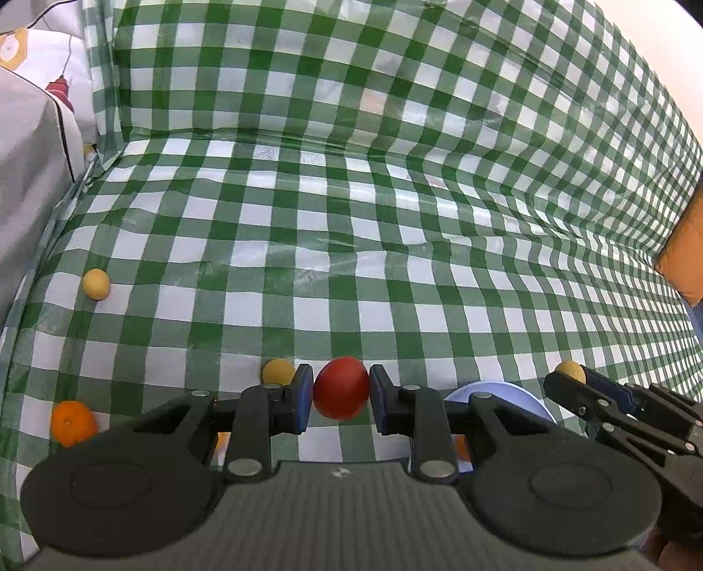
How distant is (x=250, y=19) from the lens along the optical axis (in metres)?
0.267

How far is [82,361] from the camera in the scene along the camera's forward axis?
20.1 centimetres

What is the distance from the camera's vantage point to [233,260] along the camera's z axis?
0.296 metres

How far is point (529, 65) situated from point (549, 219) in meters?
0.304

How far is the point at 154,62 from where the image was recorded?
273 mm

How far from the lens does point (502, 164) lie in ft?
1.551

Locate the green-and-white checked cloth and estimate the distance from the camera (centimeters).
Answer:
(352, 246), 34.9 centimeters

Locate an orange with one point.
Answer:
(73, 423)

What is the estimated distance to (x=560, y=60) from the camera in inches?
12.97

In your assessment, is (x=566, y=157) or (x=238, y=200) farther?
(x=566, y=157)

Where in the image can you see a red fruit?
(342, 388)

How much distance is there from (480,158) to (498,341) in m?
0.299

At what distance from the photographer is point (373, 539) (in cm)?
4.1

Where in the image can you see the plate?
(519, 395)

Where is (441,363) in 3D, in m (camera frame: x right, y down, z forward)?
(0.097, 0.069, 0.307)

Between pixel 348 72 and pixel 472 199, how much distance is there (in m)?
0.263

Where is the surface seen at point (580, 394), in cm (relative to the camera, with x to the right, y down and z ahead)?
(13.6, 5.8, 14.4)

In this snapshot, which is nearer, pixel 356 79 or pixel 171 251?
pixel 171 251

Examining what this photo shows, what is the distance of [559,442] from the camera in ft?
0.196

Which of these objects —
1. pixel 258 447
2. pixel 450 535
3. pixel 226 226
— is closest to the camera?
pixel 450 535
